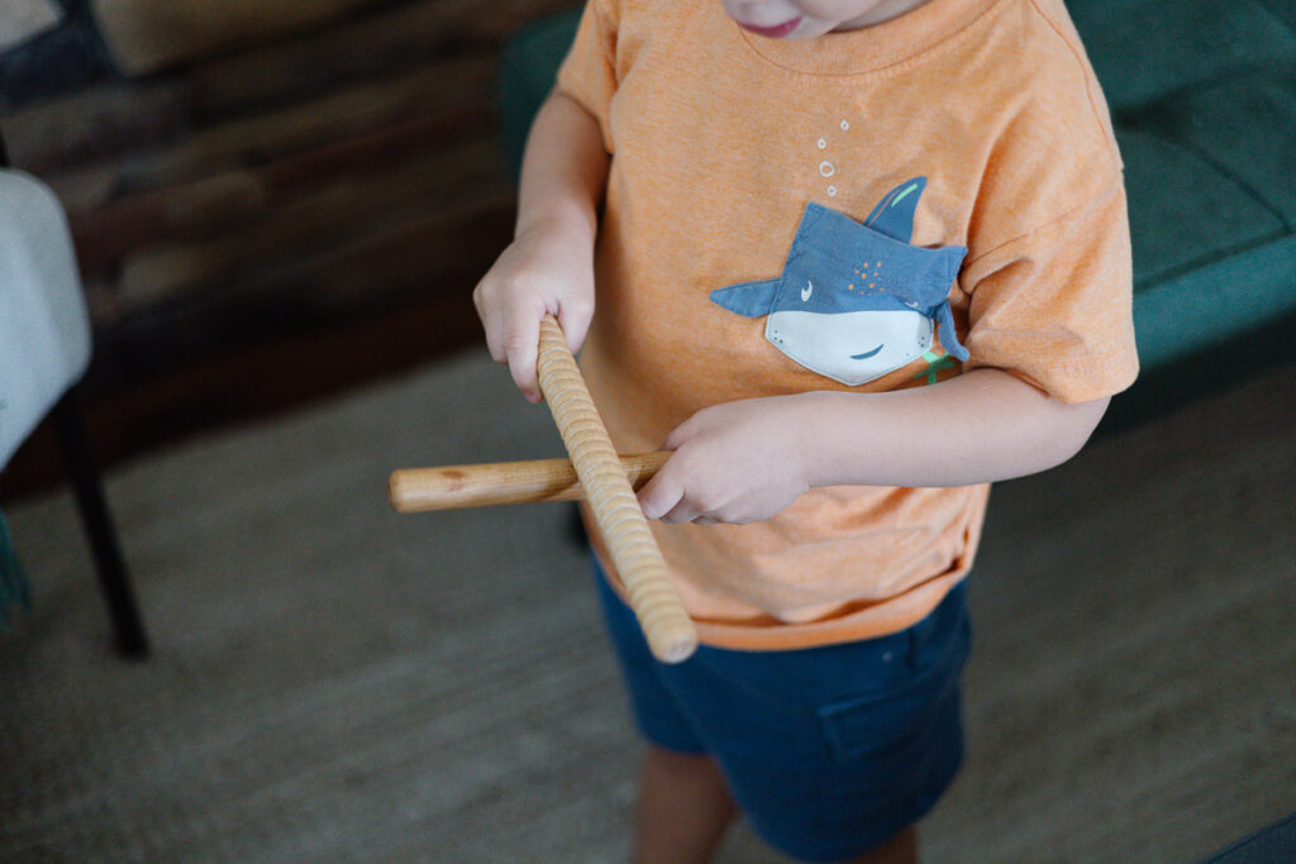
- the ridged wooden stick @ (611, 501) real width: 1.9 cm
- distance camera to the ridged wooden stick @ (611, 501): 76.1 cm
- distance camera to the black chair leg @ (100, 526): 133.9 cm
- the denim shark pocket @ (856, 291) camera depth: 85.6 cm
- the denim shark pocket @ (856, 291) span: 12.1 cm
